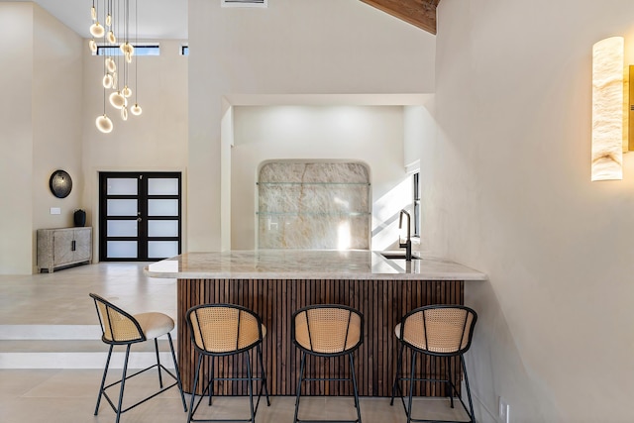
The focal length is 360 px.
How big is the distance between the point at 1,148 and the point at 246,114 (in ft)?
14.5

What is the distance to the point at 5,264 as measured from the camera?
6.19m

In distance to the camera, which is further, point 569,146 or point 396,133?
point 396,133

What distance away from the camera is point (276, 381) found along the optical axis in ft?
9.01

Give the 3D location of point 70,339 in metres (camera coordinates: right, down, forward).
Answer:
(-2.33, 1.21, 3.46)

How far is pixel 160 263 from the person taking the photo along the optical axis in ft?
8.74

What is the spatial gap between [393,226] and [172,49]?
5.86 m

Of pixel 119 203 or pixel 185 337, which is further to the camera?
pixel 119 203

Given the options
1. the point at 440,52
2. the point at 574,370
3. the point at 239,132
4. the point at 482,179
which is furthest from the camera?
the point at 239,132

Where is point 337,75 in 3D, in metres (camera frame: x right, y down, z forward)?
(0.18, -1.23, 3.32)

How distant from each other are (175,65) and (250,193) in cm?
397

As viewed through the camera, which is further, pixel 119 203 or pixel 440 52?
pixel 119 203

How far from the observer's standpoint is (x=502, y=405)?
2.13 metres

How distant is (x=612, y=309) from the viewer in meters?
1.34

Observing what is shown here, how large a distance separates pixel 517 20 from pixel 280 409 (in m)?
2.83

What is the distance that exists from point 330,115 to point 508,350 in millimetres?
4035

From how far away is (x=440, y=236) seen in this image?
3.23 m

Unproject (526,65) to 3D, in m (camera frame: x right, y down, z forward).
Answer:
(1.08, -0.75, 1.88)

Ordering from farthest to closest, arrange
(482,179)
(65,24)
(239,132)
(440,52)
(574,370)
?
(65,24)
(239,132)
(440,52)
(482,179)
(574,370)

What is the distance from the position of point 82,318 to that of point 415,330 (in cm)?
330

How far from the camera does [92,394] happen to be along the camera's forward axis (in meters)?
2.75

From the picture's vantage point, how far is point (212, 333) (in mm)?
2201

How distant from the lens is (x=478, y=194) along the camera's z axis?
7.96 feet
